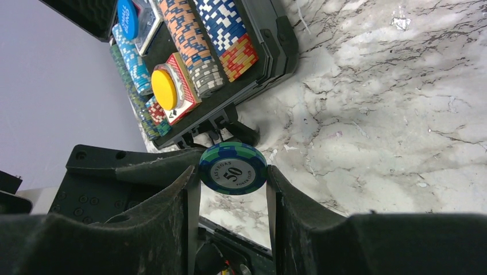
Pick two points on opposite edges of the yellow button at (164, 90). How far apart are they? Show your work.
True span ≈ 4.8 cm
Edge pixels: (156, 70), (171, 108)
Apparent span = √((171 − 156)² + (108 − 70)²) = 41 px
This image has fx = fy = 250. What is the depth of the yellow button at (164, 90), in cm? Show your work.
Distance = focal length × true span ÷ apparent span = 250 × 4.8 ÷ 41 = 29.3 cm
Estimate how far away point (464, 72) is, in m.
0.16
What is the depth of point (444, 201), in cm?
18.9
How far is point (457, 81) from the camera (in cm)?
16.0
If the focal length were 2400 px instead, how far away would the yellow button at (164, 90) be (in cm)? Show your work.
Distance = focal length × true span ÷ apparent span = 2400 × 4.8 ÷ 41 = 281.0 cm
